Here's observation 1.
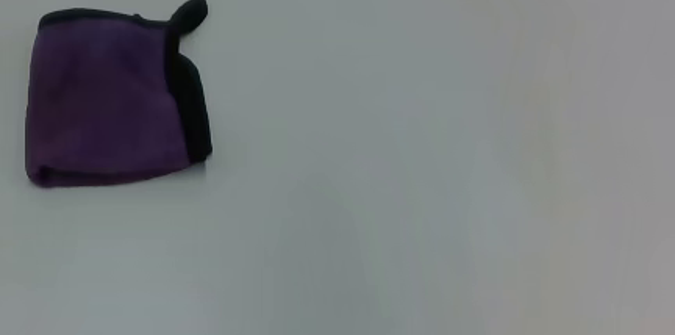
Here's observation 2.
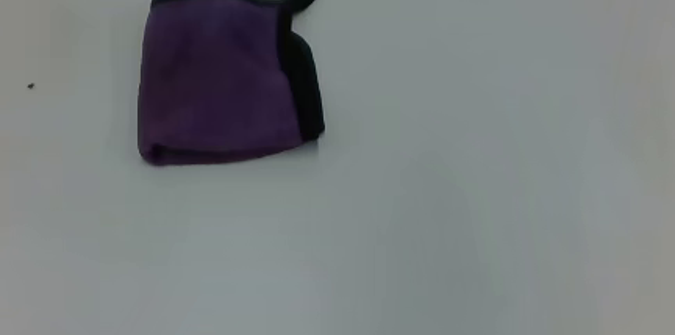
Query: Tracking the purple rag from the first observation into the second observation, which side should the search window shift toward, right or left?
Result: right
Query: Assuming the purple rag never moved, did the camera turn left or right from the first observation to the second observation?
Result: left
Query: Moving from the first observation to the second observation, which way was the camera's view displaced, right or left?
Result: left
